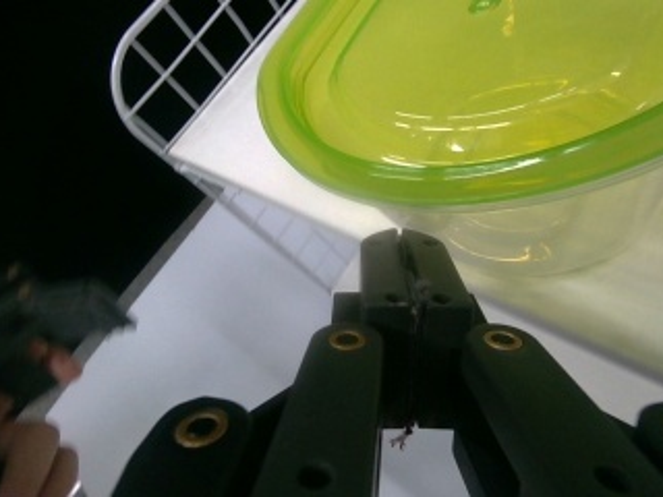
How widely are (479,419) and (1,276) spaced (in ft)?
0.730

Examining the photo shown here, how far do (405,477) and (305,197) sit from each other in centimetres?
21.9

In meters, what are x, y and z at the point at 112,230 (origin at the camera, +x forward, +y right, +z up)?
(0.519, -0.246, 0.020)

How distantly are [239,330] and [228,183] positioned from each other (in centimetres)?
24.9

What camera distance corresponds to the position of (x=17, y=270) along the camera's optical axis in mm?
211

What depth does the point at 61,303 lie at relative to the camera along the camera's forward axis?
180 millimetres

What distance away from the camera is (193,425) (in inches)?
2.28

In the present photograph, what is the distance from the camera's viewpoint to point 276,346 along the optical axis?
398 mm

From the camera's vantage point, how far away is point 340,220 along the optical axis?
0.160 m

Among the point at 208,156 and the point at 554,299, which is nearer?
the point at 208,156

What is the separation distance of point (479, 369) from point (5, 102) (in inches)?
19.08

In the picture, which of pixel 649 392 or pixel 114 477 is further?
pixel 114 477

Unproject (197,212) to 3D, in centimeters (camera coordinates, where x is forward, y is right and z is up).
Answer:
(57.3, -16.7, 4.6)

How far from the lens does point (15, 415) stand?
0.698ft

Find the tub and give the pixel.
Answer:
[537,94]

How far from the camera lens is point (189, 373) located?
430 millimetres

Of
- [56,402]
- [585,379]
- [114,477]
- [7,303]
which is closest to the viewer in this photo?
[7,303]

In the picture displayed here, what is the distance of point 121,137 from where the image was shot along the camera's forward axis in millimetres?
488
